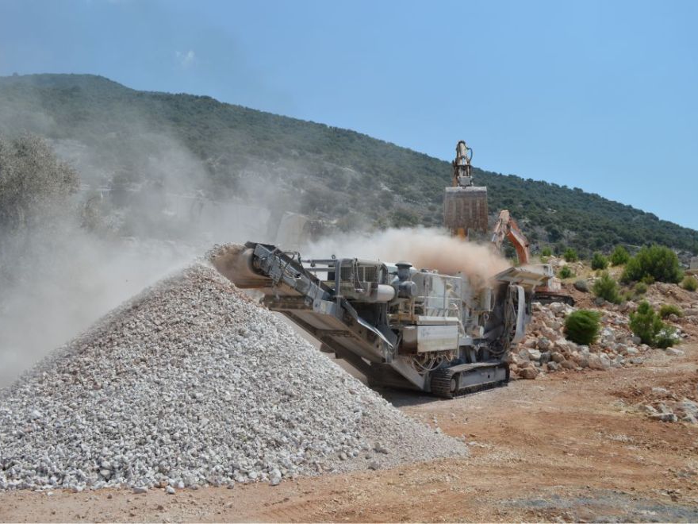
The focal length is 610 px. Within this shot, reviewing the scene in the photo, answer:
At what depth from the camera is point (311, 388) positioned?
6.88 meters

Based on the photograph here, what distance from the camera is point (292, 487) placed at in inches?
216

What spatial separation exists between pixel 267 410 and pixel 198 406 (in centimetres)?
71

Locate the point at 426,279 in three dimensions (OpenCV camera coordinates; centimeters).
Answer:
(140, 31, 1112)

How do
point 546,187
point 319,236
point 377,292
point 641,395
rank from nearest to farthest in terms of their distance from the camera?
point 377,292
point 641,395
point 319,236
point 546,187

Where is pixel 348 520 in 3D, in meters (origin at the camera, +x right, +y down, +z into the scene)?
(0.00, 2.03, 4.84)

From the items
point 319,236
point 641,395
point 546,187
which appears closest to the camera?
point 641,395

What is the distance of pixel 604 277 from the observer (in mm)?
27414

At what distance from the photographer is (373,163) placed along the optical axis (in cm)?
5617

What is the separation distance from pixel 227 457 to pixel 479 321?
909 cm

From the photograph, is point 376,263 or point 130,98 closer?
point 376,263

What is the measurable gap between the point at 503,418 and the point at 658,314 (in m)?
15.9

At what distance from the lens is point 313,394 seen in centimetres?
681

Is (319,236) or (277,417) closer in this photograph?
(277,417)

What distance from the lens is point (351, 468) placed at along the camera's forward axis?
606cm

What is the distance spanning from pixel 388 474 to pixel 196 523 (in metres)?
2.12

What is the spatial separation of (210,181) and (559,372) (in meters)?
24.8

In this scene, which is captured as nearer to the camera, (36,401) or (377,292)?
(36,401)

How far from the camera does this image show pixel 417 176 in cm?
5588

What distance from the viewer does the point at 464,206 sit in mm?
15500

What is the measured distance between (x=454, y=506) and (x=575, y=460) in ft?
8.90

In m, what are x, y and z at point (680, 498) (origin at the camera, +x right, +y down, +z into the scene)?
(3.10, 2.22, 5.81)

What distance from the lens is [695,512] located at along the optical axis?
5.43m
